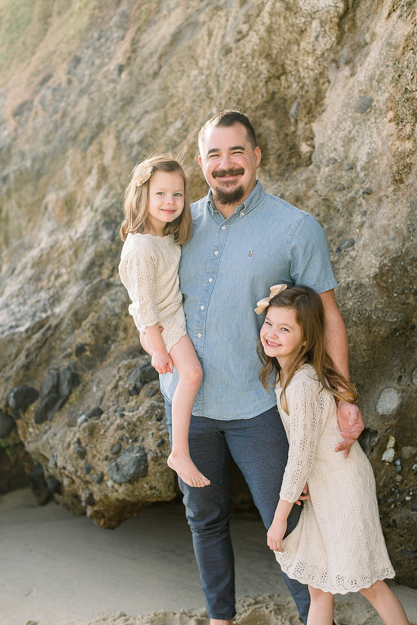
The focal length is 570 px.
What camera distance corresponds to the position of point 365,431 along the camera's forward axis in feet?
10.8

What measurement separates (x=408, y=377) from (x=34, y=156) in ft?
13.7

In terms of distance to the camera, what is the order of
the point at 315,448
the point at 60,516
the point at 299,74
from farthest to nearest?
1. the point at 60,516
2. the point at 299,74
3. the point at 315,448

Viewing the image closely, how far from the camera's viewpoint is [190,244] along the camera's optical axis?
109 inches

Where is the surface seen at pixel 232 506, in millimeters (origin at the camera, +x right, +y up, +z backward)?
(201, -1596, -4640)

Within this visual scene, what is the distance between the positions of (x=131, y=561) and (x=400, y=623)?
2085mm

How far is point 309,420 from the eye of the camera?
2306 mm

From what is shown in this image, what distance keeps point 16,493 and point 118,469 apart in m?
1.98

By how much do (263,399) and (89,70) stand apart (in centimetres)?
421

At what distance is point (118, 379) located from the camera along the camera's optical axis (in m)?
3.98

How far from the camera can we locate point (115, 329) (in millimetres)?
4297

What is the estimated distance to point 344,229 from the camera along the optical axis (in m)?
3.53

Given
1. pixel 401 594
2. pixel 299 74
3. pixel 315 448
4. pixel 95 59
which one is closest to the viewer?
pixel 315 448

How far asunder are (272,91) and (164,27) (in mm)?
1499

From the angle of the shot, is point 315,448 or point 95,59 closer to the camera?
point 315,448

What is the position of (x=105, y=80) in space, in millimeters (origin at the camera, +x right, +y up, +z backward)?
(-941, 2125, -5234)

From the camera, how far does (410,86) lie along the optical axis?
321cm

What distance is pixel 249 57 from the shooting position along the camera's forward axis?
404 centimetres

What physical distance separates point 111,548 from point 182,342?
218 cm

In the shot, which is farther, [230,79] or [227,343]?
[230,79]

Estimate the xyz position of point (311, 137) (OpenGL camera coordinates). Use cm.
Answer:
(70, 118, -383)

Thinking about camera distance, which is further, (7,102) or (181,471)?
(7,102)

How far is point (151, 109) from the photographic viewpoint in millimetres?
4736
